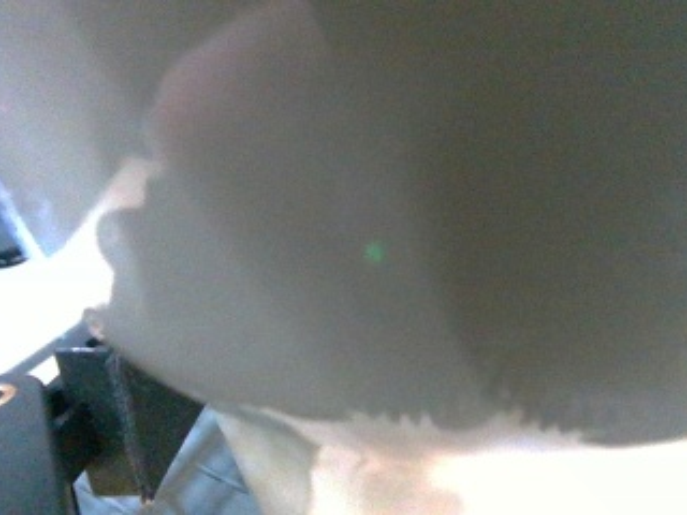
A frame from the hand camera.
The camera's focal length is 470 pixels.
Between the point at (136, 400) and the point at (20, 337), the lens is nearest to the point at (136, 400).
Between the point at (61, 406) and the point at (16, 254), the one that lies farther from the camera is the point at (16, 254).
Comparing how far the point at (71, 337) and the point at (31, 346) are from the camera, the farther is the point at (31, 346).
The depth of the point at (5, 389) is 2.7 inches.
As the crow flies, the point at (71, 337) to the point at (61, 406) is 0.4 inches.
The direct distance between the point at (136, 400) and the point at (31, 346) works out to 13.2 inches.
